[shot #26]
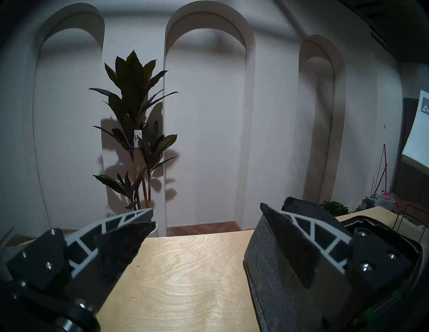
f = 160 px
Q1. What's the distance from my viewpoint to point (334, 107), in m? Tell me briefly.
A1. Around 1.90 m.

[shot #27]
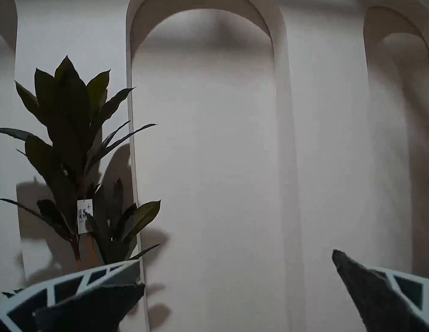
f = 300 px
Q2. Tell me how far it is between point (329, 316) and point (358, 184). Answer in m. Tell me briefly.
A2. Approximately 0.74 m.

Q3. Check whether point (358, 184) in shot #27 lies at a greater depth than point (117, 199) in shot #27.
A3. yes

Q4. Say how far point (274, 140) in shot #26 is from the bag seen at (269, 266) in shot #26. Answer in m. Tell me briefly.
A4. Roughly 1.48 m.

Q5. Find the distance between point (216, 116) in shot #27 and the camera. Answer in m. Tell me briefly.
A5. Point (216, 116) in shot #27 sits about 1.60 m away.

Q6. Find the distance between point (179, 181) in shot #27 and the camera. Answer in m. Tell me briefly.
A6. The depth is 1.55 m.

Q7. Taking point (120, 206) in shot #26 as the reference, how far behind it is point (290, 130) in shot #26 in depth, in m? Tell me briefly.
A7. Just about 0.22 m.

